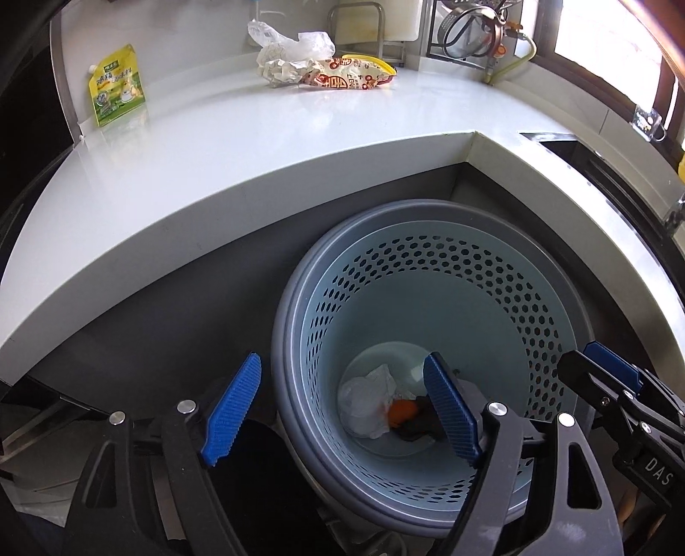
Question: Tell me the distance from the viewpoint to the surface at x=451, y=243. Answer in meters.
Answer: 0.252 m.

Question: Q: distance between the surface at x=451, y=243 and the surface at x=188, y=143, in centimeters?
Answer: 26.1 cm.

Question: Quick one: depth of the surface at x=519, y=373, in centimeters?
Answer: 24.0 cm.

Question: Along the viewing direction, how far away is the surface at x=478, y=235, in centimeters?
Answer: 23.3 cm.

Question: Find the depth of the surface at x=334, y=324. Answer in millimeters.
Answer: 262 mm.

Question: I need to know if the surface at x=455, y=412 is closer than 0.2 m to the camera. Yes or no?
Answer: Yes.

